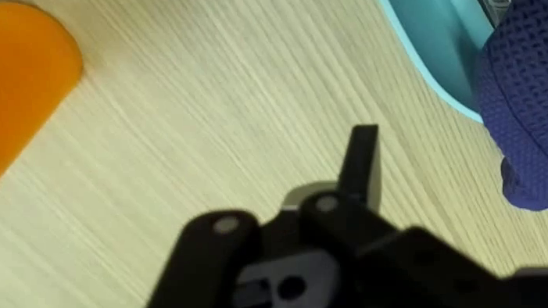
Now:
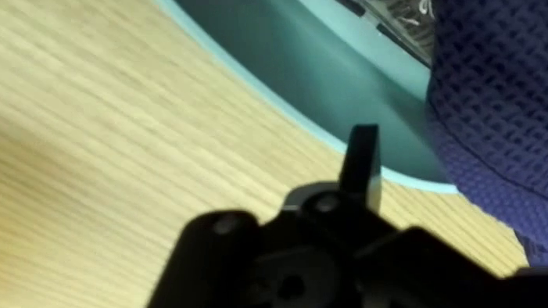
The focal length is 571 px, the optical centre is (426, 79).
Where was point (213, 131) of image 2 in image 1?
[322, 7]
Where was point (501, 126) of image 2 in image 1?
[529, 79]
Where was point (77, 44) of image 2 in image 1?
out of view
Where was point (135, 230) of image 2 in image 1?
[236, 53]
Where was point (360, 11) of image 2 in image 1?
out of view
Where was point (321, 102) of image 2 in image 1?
[411, 17]
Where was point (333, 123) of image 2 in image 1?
[413, 35]
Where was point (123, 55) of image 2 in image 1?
out of view
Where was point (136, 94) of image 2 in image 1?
out of view
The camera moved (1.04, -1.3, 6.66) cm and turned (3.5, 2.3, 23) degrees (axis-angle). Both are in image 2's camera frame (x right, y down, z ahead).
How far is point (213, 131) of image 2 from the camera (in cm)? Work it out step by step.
In image 1: (322, 7)
Lens distortion: small
Corrected for the turn = (322, 7) rotated by (-3.5, -2.3, -23) degrees = (286, 92)
Disparity in x = 286 - 213 = 73 px
Pixels from centre = 286 - 426 = -140 px
Depth = (focal length × move right - pixels from centre × move ahead) / disparity = (571 × 1.04 - (-140) × 6.66) / 73 = (593.84 - (-932.4)) / 73 = 1526.24 / 73 = 20.9 cm
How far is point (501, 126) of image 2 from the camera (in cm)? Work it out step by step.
In image 1: (529, 79)
Lens distortion: small
Corrected for the turn = (529, 79) rotated by (-3.5, -2.3, -23) degrees = (505, 77)
Disparity in y = 77 - 126 = -49 px
Pixels from centre = 77 - 79 = -2 px
Depth = (focal length × move down - pixels from centre × move ahead) / disparity = (571 × (-1.3) - (-2) × 6.66) / (-49) = (-742.3 - (-13.32)) / (-49) = -728.98 / (-49) = 14.9 cm
